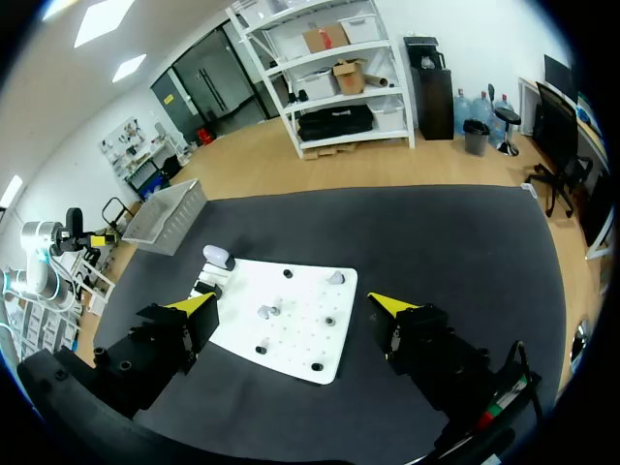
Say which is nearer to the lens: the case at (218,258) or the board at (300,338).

the board

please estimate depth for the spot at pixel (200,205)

approx. 569 mm

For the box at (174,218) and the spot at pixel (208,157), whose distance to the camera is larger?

the spot at pixel (208,157)

